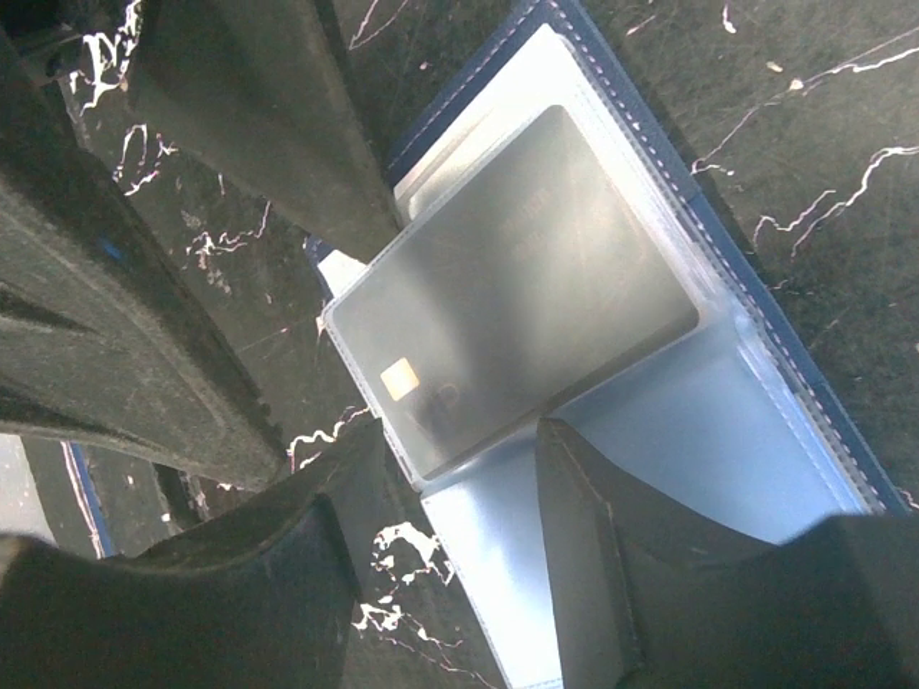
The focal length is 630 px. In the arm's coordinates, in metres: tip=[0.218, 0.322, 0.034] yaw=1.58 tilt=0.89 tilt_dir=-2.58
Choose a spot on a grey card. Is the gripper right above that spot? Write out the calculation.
Grey card: at (519, 287)
Going straight down, the gripper lands at: (457, 415)
Offset right in the image ≈ 0.018 m
Offset up in the image ≈ 0.033 m
Image right, in the arm's axes = (cos(yaw), sin(yaw)) = (cos(1.58), sin(1.58)) = (-0.009, 1.000)
Image up, in the arm's axes = (-sin(yaw), cos(yaw)) = (-1.000, -0.009)
Move = offset right · image right + offset up · image up = 0.018 · (-0.009, 1.000) + 0.033 · (-1.000, -0.009) = (-0.033, 0.018) m
Target = tip + move = (0.218, 0.322) + (-0.033, 0.018) = (0.185, 0.340) m
Length of the move = √((-0.033)² + 0.018²) = 0.038 m
Lined up (within 0.02 m)? 0.038 ≥ 0.02, so no
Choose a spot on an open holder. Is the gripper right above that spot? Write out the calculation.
Open holder: at (720, 416)
Going straight down, the gripper lands at: (457, 415)
Offset right in the image ≈ 0.061 m
Offset up in the image ≈ 0.007 m
Image right, in the arm's axes = (cos(yaw), sin(yaw)) = (cos(1.58), sin(1.58)) = (-0.009, 1.000)
Image up, in the arm's axes = (-sin(yaw), cos(yaw)) = (-1.000, -0.009)
Move = offset right · image right + offset up · image up = 0.061 · (-0.009, 1.000) + 0.007 · (-1.000, -0.009) = (-0.008, 0.061) m
Target = tip + move = (0.218, 0.322) + (-0.008, 0.061) = (0.210, 0.383) m
Length of the move = √((-0.008)² + 0.061²) = 0.062 m
Lined up (within 0.02 m)? 0.062 ≥ 0.02, so no
